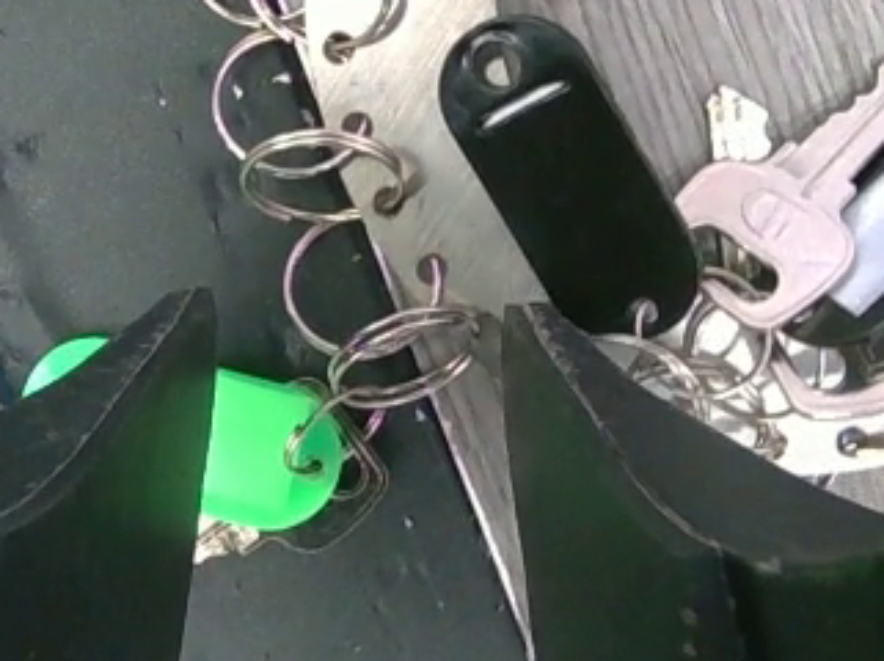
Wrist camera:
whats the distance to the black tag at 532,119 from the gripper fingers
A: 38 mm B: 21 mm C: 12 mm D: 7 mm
A

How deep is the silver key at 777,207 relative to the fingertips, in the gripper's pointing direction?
12 mm

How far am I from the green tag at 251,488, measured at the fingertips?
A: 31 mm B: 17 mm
A

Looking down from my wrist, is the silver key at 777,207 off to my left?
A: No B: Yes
A

